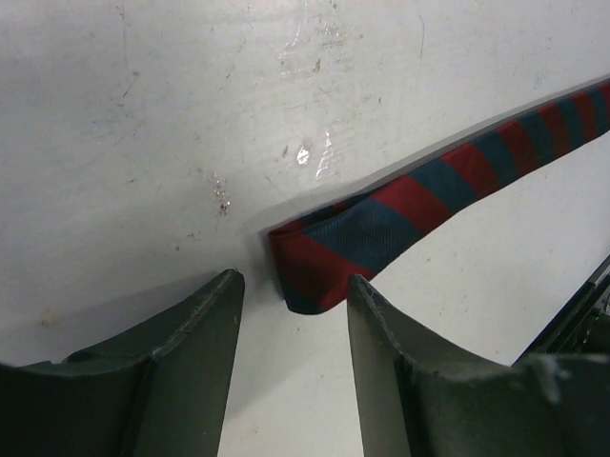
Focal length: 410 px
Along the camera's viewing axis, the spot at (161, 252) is 0.132 meters out.
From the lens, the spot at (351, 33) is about 0.160 meters away.
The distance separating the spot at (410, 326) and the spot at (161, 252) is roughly 0.081 meters.
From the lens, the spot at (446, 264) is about 0.252 meters away.
